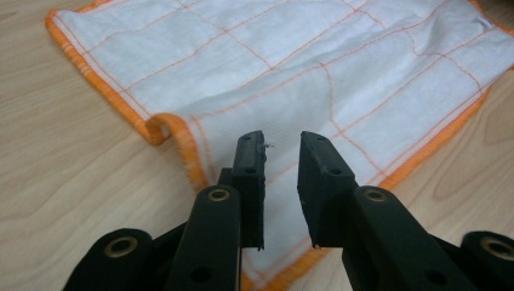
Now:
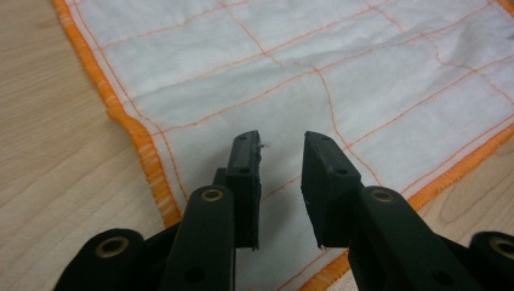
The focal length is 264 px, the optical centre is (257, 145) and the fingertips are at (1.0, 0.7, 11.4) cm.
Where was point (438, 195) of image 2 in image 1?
[418, 165]
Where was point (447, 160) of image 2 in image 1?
[426, 135]
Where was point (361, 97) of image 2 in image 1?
[353, 90]
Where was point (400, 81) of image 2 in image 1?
[382, 75]
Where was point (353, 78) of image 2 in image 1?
[351, 72]
